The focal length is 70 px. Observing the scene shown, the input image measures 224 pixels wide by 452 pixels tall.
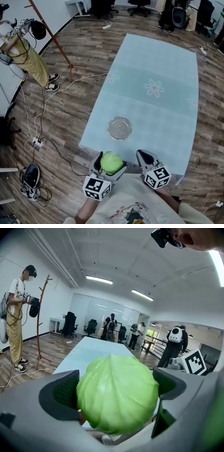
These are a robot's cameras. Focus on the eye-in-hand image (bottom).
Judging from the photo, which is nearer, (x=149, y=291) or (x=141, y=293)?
(x=141, y=293)

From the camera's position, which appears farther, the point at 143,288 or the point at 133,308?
the point at 133,308

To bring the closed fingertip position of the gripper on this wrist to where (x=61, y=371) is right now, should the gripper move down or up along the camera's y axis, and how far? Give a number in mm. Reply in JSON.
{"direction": "down", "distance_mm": 155}

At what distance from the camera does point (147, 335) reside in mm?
4249

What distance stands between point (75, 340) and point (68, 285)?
3064 millimetres

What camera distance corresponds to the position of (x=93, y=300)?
354.8cm

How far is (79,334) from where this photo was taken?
11.834ft

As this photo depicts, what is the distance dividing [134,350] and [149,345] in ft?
4.07

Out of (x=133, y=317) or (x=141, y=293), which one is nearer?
(x=141, y=293)

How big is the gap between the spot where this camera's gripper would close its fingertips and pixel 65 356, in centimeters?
192.3

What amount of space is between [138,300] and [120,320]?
1.89 metres

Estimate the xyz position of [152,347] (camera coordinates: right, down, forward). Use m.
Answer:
(2.757, 0.530, 3.989)

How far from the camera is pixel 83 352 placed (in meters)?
0.67

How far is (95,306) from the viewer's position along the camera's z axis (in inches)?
144.05

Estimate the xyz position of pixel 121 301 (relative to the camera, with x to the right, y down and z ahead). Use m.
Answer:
(0.541, -2.403, 3.756)

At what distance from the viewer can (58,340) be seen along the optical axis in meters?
2.19

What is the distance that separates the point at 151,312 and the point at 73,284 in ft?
17.36

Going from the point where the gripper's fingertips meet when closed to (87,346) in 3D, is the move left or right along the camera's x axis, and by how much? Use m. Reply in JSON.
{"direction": "left", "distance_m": 0.334}

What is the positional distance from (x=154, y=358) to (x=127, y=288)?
4492 mm

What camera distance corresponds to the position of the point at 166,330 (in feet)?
11.27

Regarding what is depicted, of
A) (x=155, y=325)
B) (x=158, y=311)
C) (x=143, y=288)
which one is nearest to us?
(x=143, y=288)

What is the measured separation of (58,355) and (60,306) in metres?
2.72

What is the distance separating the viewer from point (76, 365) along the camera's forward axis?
0.46 m

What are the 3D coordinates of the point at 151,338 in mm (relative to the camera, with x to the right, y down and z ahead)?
(2732, -70, 4119)

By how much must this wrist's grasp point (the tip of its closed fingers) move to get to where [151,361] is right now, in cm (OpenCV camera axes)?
(182.4, 95.4, 260.1)

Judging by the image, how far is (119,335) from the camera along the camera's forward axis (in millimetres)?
4025

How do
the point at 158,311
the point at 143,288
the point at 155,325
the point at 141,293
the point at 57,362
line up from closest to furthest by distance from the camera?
the point at 57,362
the point at 141,293
the point at 143,288
the point at 158,311
the point at 155,325
